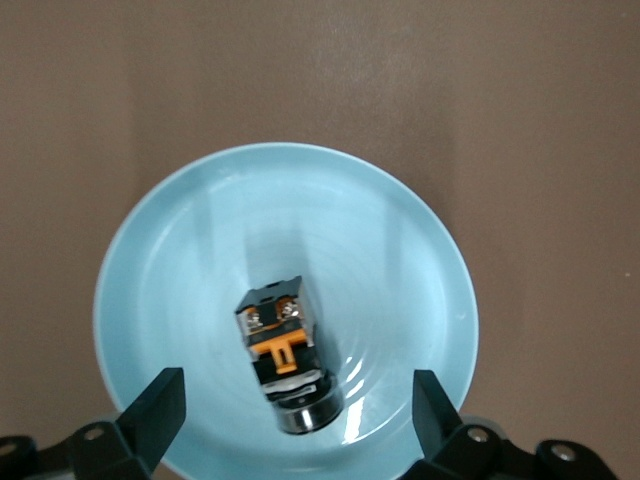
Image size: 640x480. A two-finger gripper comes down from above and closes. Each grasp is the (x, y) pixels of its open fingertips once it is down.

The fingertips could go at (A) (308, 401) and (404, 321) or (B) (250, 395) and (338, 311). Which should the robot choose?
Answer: B

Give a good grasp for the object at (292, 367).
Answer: [[244, 365], [342, 334]]

